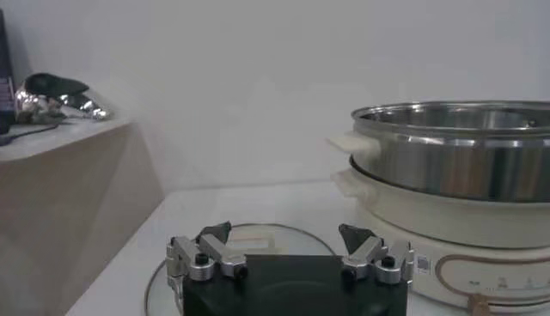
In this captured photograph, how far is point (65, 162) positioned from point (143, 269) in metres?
0.461

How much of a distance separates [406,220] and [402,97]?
46.1 cm

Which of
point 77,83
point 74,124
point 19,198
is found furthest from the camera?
point 19,198

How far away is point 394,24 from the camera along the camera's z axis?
65.7 centimetres

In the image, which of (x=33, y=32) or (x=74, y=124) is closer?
(x=74, y=124)

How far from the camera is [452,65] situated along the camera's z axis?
68.4cm

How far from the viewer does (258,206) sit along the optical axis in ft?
2.112

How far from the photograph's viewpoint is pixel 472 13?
2.139 ft

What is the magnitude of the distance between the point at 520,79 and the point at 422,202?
627 millimetres

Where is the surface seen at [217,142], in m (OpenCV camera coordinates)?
(-0.151, -0.044, 0.727)

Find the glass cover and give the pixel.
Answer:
(259, 236)

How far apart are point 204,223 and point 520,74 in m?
0.829

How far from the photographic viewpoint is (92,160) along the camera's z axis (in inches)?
28.84

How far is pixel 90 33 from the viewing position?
648mm

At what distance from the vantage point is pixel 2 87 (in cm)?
62.6

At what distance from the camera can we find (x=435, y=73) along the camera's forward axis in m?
0.688

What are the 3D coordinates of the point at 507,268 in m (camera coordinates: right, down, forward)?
(0.241, 0.113, 0.291)

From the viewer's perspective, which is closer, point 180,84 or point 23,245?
point 180,84

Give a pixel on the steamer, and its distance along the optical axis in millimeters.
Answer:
[455,177], 285 millimeters
